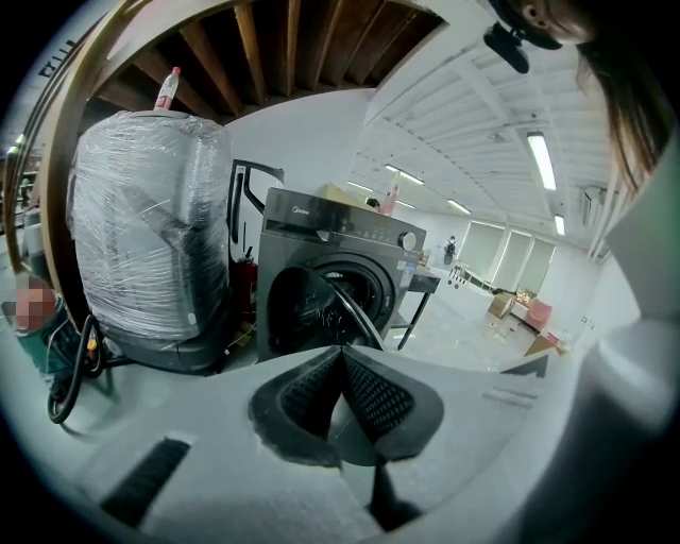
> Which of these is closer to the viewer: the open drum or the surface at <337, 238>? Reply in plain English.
The surface at <337, 238>.
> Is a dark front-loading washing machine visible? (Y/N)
Y
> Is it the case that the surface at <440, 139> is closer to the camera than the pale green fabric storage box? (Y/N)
I don't see a pale green fabric storage box.
